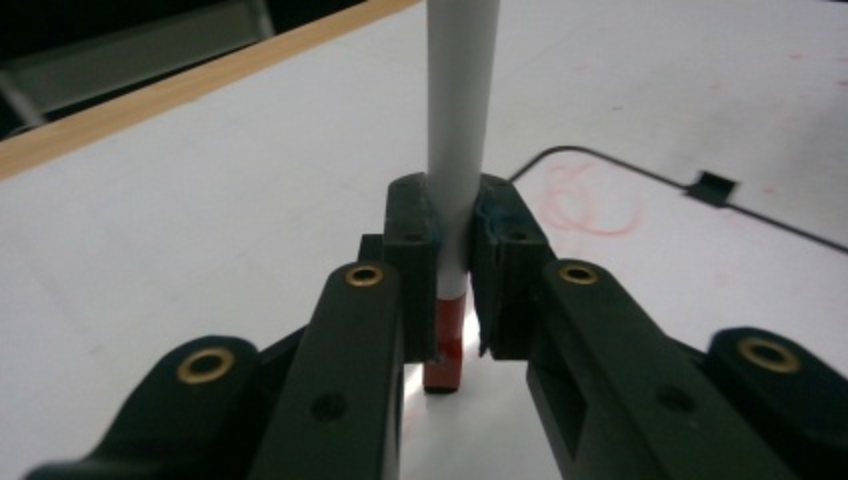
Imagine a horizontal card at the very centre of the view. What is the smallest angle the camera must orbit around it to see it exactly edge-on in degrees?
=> 45
